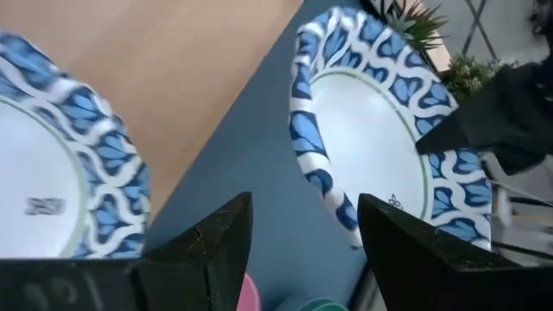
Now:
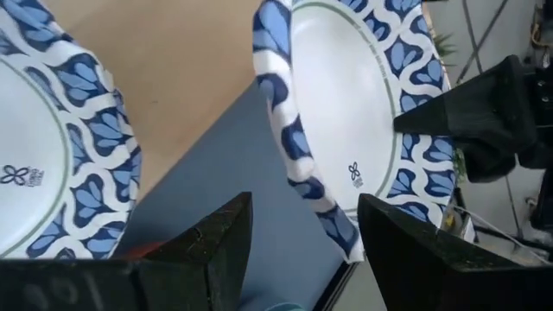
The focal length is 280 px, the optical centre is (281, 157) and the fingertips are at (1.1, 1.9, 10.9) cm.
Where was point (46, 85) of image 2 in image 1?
[53, 121]
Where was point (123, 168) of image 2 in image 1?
[131, 184]
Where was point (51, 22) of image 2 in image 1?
[50, 65]
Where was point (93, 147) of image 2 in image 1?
[103, 169]
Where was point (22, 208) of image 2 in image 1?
[52, 235]
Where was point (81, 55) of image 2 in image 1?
[79, 88]
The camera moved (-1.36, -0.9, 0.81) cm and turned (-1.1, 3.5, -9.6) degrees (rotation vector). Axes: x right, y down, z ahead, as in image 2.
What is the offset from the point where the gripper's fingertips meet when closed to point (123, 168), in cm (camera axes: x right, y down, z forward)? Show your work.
In image 1: (131, 184)
Lens distortion: small
With the camera's turn undone = (131, 184) rotated by (1.1, -3.5, 9.6) degrees = (106, 152)
Parallax in x = 106 − 123 = -17 px
Pixels from centre = 106 − 281 = -175 px
Depth = (focal length × move right − pixels from centre × move ahead) ÷ parallax = (280 × (-1.36) − (-175) × 0.81) ÷ (-17) = (-380.8 − (-141.75)) ÷ (-17) = -239.05 ÷ (-17) = 14.1 cm
Right of the camera ≈ -8.1 cm
Down from the camera ≈ 0.6 cm
From the fingertips = (right, down, depth) − fingertips = (-8.1, 0.6, 14.1) − (1.1, 1.9, 10.9) = (-9.2, -1.3, 3.2) cm
Between the fingers? no
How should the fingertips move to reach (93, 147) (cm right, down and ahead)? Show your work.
In image 1: (103, 169)
Lens distortion: small
With the camera's turn undone = (103, 169) rotated by (1.1, -3.5, 9.6) degrees = (79, 131)
Parallax in y = 131 − 147 = -16 px
Pixels from centre = 131 − 157 = -26 px
Depth = (focal length × move down − pixels from centre × move ahead) ÷ parallax = (280 × (-0.9) − (-26) × 0.81) ÷ (-16) = (-252 − (-21.06)) ÷ (-16) = -230.94 ÷ (-16) = 14.4 cm
Right of the camera = (x − centre x) × depth ÷ focal length = (93 − 281) × 14.4 ÷ 280 = -9.7 cm
Down from the camera = (y − centre y) × depth ÷ focal length = (147 − 157) × 14.4 ÷ 280 = -0.5 cm
From the fingertips = (right, down, depth) − fingertips = (-9.7, -0.5, 14.4) − (1.1, 1.9, 10.9) = (-10.8, -2.4, 3.5) cm
Between the fingers? no
